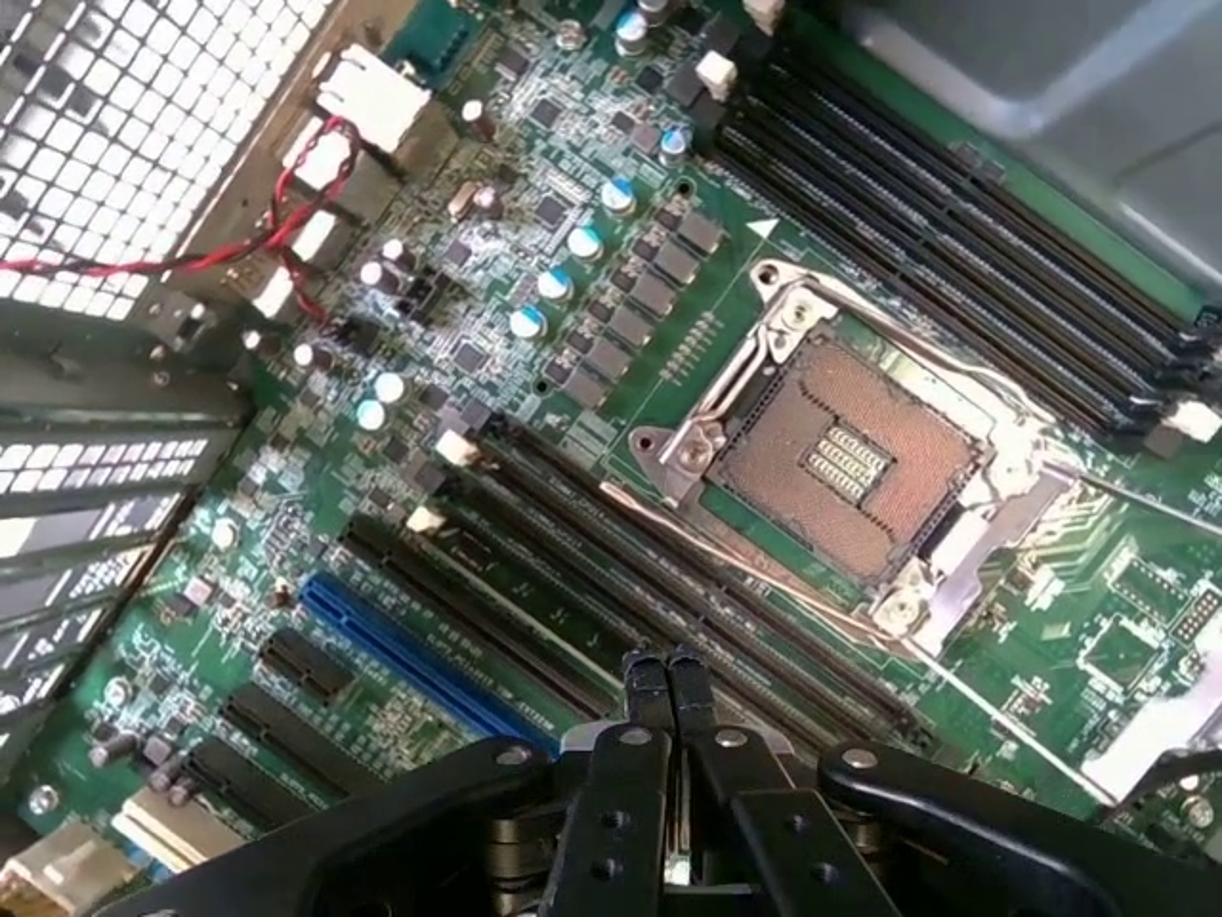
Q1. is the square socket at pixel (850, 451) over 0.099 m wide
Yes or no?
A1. No.

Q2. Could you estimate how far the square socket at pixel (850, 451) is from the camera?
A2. Roughly 0.204 m.

